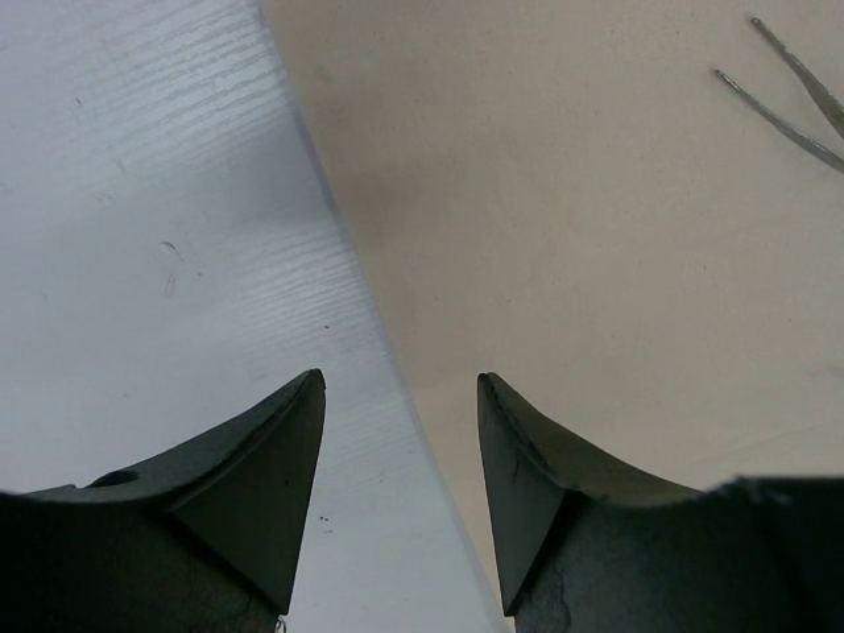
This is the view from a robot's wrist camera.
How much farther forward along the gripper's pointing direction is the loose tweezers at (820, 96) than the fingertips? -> 12.5 centimetres
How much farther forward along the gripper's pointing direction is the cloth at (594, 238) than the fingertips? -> 8.9 centimetres
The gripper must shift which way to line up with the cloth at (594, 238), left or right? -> right
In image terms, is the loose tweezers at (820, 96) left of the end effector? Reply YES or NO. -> NO
